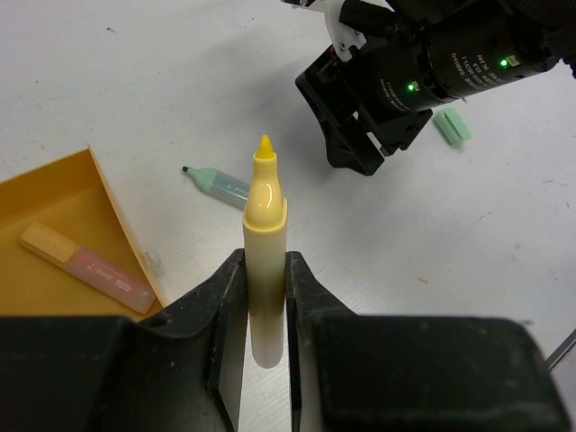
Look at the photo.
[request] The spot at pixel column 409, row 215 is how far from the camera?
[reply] 0.374 m
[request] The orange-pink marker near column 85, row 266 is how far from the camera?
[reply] 0.280 m
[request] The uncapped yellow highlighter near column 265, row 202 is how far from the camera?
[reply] 0.106 m
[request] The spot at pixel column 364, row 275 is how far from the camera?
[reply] 0.347 m
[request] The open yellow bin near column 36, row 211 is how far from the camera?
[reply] 0.292 m
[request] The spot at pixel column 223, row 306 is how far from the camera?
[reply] 0.087 m
